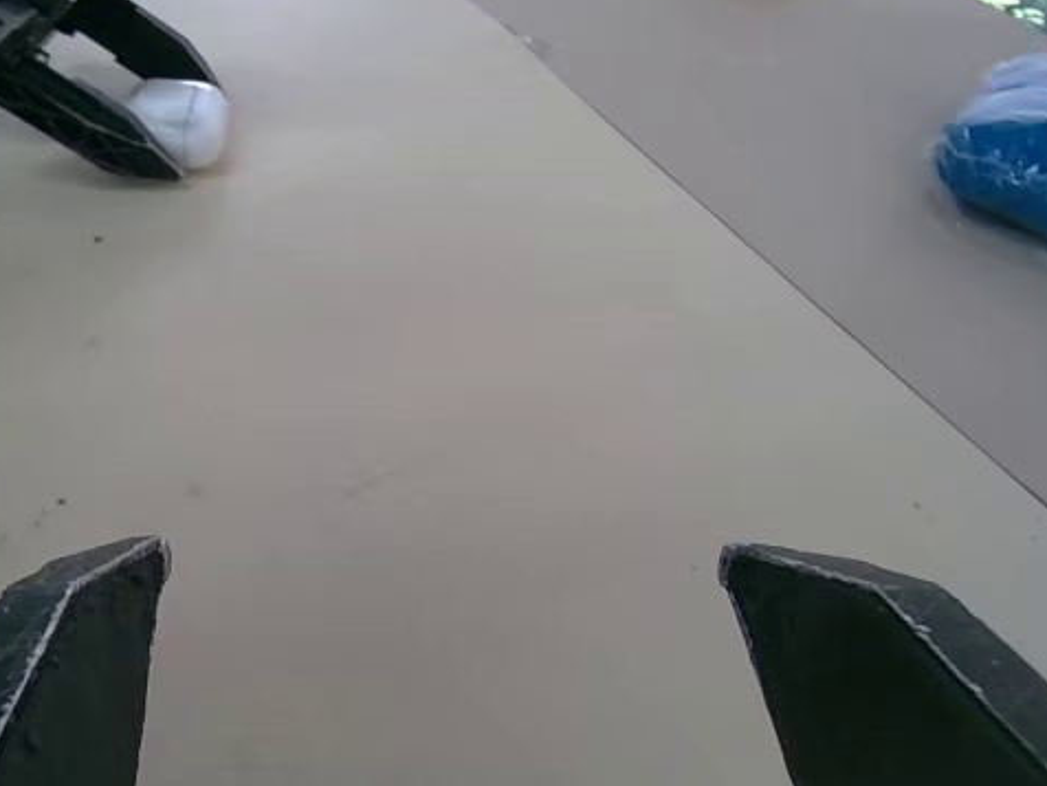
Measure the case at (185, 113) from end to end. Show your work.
True size ≈ 4.3 cm
Edges: (157, 80), (220, 154)
Size in the image = √((220 - 157)² + (154 - 80)²) = 97 px
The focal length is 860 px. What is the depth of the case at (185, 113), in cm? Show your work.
Depth = focal length · true size / size in the image = 860 · 4.3 / 97 = 38.1 cm
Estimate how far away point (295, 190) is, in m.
0.362
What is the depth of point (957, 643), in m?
0.068
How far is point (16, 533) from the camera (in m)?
0.234
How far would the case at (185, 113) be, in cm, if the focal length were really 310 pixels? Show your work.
Depth = focal length · true size / size in the image = 310 · 4.3 / 97 = 13.7 cm
